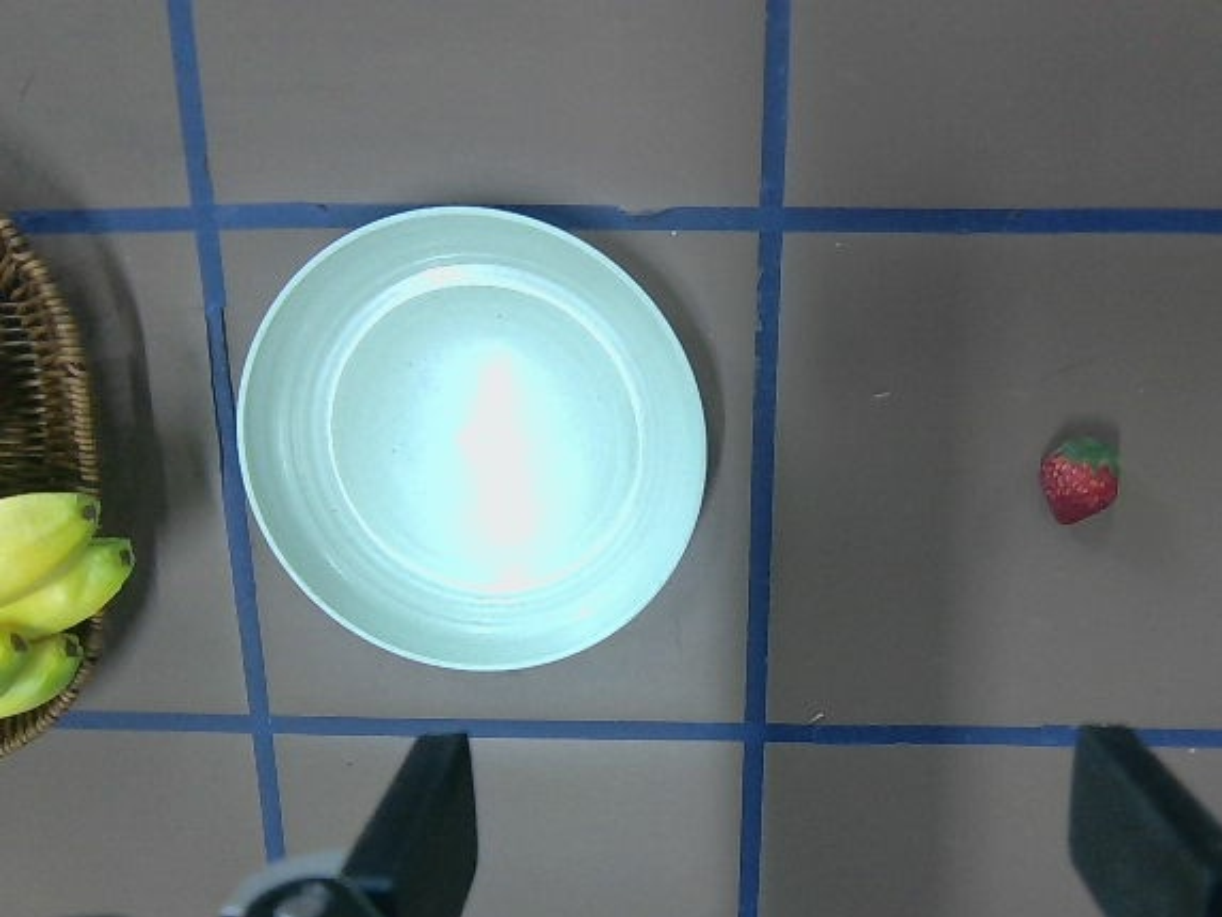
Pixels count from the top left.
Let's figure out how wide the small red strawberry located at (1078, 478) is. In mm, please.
32 millimetres.
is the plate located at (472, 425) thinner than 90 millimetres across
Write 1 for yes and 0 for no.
0
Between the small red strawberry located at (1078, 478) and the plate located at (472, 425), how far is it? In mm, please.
259 millimetres.
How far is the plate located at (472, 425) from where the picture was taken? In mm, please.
435 millimetres.
